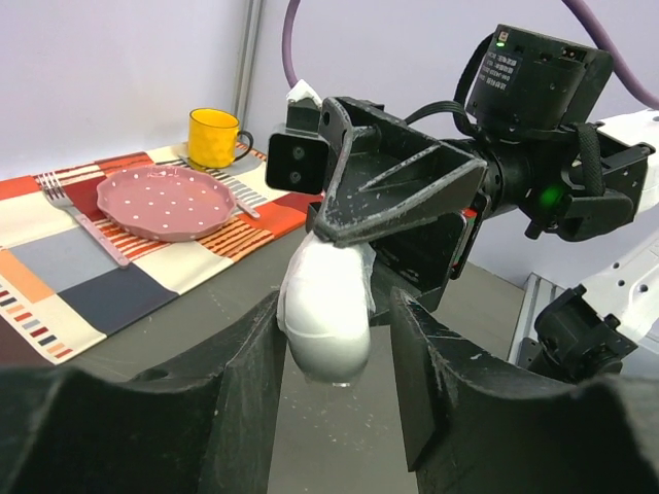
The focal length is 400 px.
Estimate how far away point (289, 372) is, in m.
0.441
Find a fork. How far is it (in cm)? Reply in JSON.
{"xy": [51, 187], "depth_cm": 57.0}
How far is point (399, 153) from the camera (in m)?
0.197
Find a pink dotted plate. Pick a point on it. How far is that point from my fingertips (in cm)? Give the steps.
Where the fingertips would meet: at (337, 299), depth ≈ 14.9 cm
Pink dotted plate: at (159, 203), depth ≈ 60.8 cm
Ahead = object depth - fingertip depth = 60.8 - 14.9 = 45.9 cm
Right of the fingertips ≈ -26.8 cm
Down from the fingertips ≈ -8.7 cm
Total distance = √(ahead² + right² + down²) = √(45.9² + (-26.8)² + (-8.7)²) = 53.9 cm
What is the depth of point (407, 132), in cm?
19.1
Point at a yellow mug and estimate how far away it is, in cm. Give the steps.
Location: (213, 134)
Edge pixels: (220, 110), (220, 167)
Apparent size = 167 - 110 = 57 px
True size ≈ 11.2 cm
Depth = focal length × true size / apparent size = 400 × 11.2 / 57 = 78.6 cm
